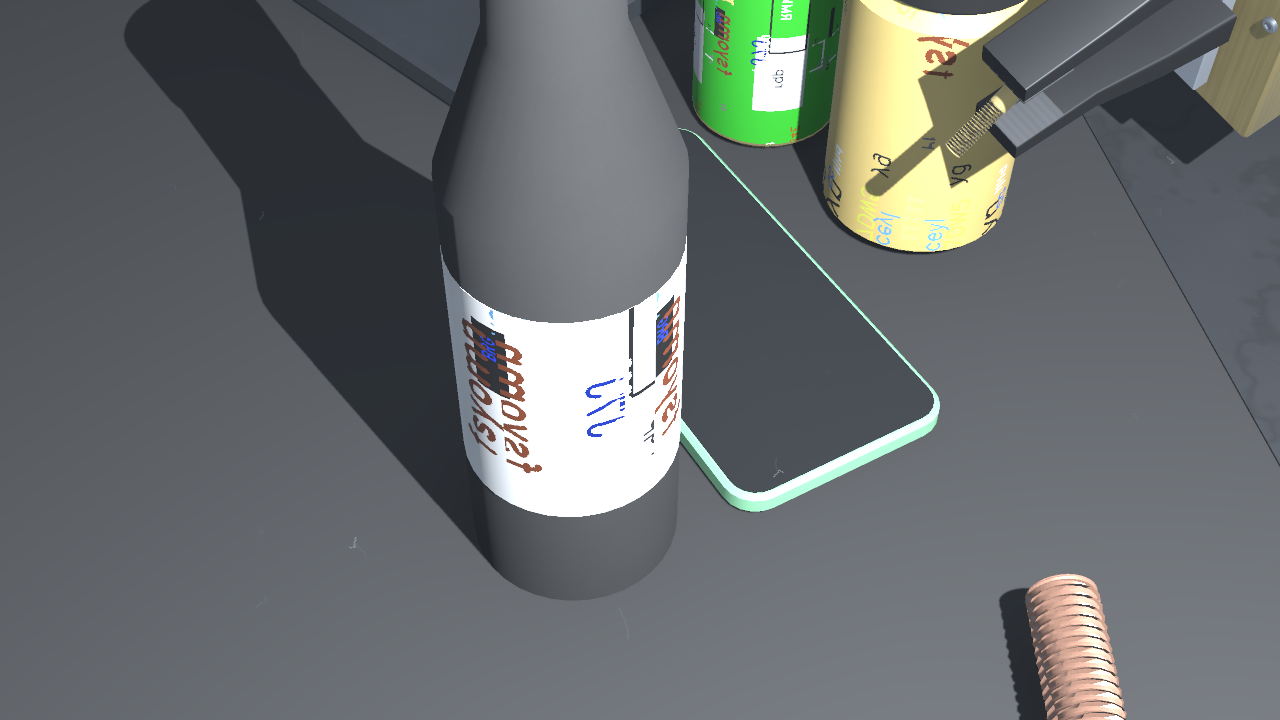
**Question:** Depth ordering question: point (501, 230) in front of point (754, 475) relative to the camera?
A. No
B. Yes
**Answer:** B.

**Question:** How far does point (833, 455) lie from the point of view of this shot?
A. 100.6cm
B. 207.6cm
C. 48.8cm
D. 23.6cm
**Answer:** C.

**Question:** Please tell me the depth of point (810, 381) as seen from the camera.
A. 23.9cm
B. 107.8cm
C. 229.0cm
D. 50.7cm
**Answer:** D.

**Question:** Give me the range from the camera to point (1124, 77).
A. 28.2cm
B. 46.9cm
**Answer:** B.

**Question:** Range to point (971, 477)?
A. 25.3cm
B. 95.8cm
C. 49.3cm
**Answer:** C.

